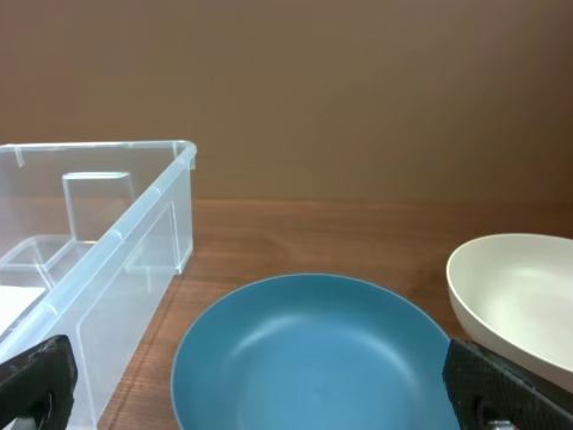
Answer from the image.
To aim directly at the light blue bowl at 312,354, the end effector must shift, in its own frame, down.
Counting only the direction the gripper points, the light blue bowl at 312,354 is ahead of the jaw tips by 18 cm.
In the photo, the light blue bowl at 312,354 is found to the right of the gripper.
